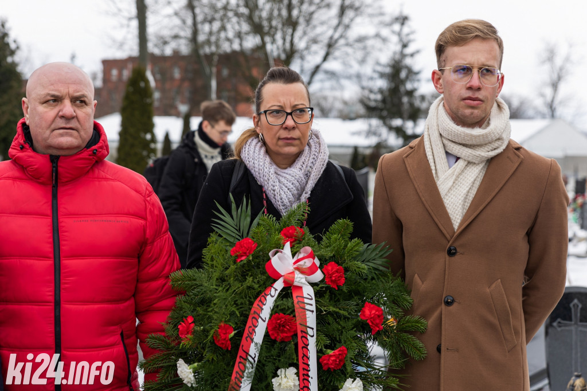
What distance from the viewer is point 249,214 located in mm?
2086

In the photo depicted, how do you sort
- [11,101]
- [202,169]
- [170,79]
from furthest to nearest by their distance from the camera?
[170,79] > [11,101] > [202,169]

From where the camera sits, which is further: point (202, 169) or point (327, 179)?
point (202, 169)

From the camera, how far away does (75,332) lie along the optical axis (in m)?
2.01

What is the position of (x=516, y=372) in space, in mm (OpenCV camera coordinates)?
(888, 705, 2090)

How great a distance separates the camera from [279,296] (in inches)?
73.8

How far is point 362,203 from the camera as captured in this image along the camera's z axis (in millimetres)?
2527

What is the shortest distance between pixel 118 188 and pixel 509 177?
5.27ft

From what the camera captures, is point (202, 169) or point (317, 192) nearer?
point (317, 192)

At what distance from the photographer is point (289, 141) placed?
7.89 ft

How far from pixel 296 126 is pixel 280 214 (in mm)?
405

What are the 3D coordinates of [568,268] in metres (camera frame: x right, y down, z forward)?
(4.34, 1.15, 8.30)

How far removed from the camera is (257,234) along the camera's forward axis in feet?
6.35

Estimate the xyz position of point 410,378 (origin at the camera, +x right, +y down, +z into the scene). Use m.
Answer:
(0.48, 0.76, 2.17)

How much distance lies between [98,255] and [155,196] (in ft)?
1.15

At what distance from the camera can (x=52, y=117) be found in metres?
2.03

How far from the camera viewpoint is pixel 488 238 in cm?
210

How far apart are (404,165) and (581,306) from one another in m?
2.47

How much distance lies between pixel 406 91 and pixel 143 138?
1597 cm

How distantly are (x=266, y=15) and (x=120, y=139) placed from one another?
31.7 ft

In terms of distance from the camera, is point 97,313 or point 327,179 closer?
point 97,313

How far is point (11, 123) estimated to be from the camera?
2006 cm

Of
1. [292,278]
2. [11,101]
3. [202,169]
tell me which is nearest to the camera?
[292,278]
